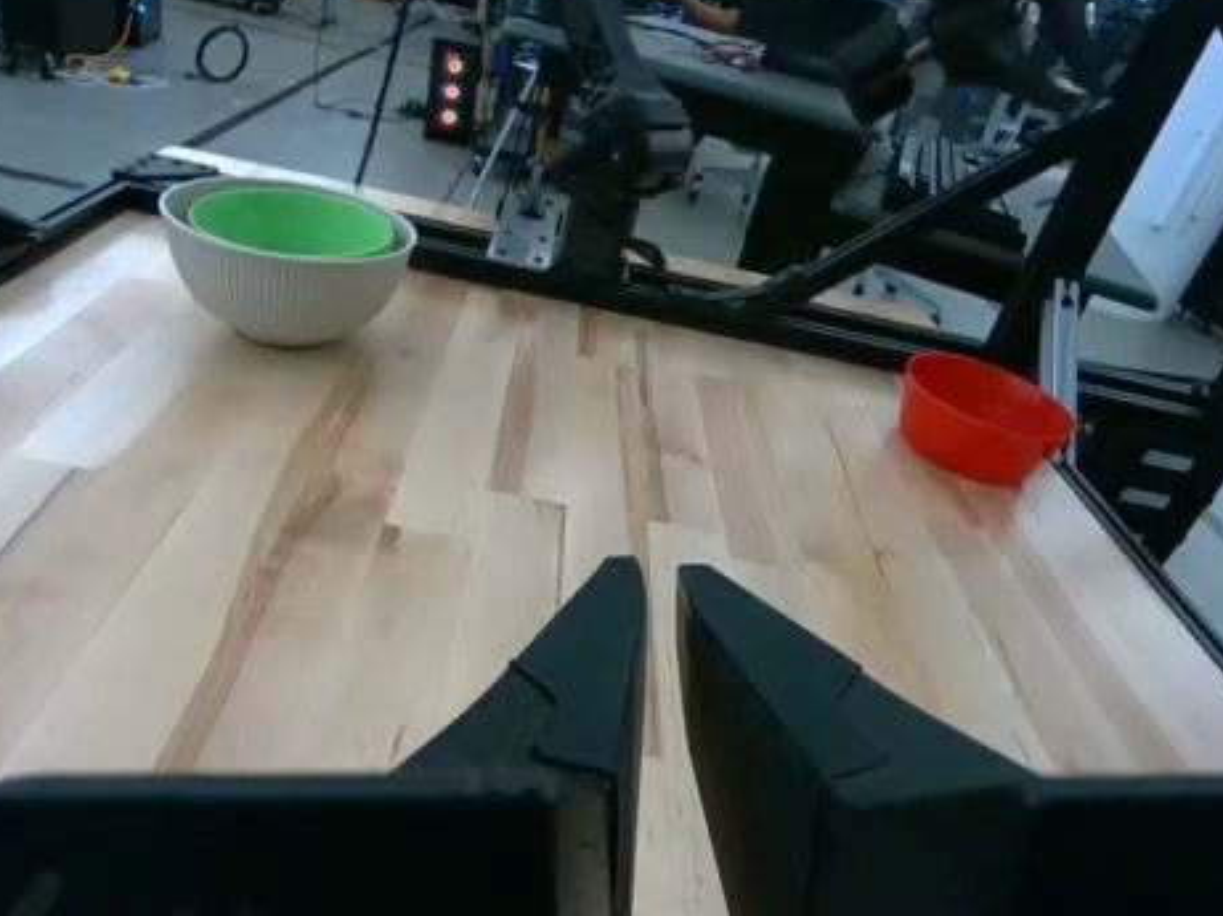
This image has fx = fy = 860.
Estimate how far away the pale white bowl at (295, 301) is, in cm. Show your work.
Physical size ≈ 12.7 cm
Edge pixels: (172, 248), (400, 281)
Size in pixels = √((400 - 172)² + (281 - 248)²) = 230 px
Depth = focal length · physical size / size in pixels = 860 · 12.7 / 230 = 47.5 cm
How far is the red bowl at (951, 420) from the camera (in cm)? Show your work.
Physical size ≈ 10.1 cm
Edge pixels: (906, 392), (1051, 450)
Size in pixels = √((1051 - 906)² + (450 - 392)²) = 156 px
Depth = focal length · physical size / size in pixels = 860 · 10.1 / 156 = 55.7 cm
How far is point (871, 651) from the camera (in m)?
0.409
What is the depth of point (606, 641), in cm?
8.1
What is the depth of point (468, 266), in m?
0.688
